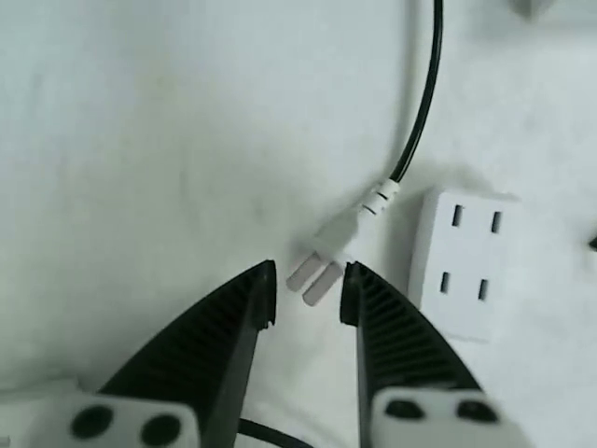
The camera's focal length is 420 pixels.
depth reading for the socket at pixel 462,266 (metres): 0.135
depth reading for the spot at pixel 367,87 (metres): 0.163
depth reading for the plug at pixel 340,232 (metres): 0.164
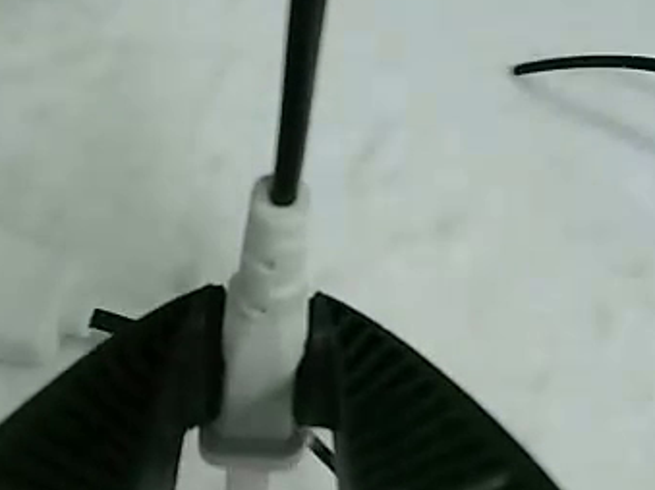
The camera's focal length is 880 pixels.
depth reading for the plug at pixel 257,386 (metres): 0.128
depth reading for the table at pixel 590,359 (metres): 0.249
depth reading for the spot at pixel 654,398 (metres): 0.246
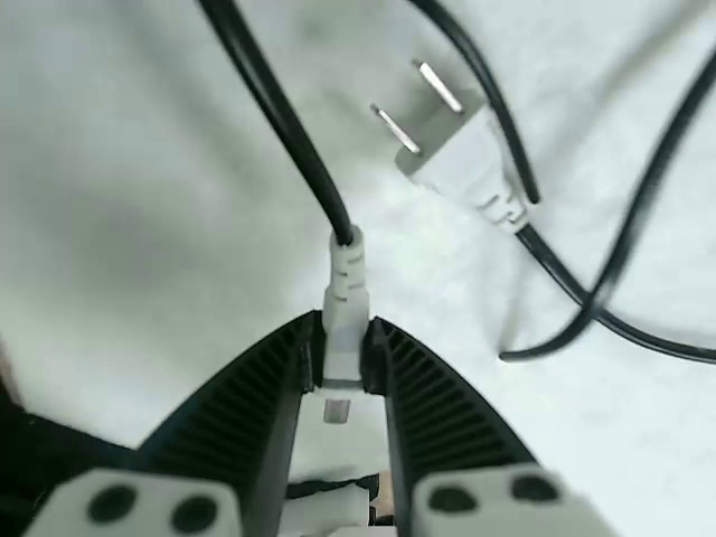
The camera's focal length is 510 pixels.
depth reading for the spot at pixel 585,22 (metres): 0.113
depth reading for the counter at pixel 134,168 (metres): 0.134
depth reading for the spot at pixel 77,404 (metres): 0.185
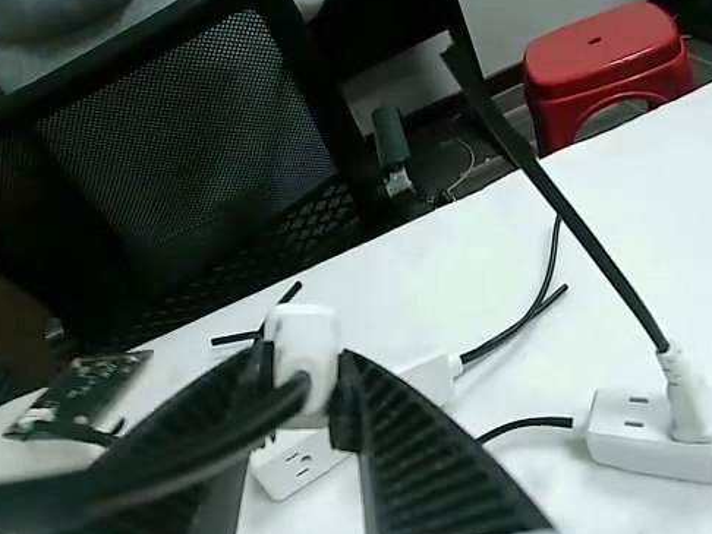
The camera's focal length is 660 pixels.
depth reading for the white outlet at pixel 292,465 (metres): 0.318
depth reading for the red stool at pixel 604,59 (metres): 1.157
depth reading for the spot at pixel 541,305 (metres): 0.362
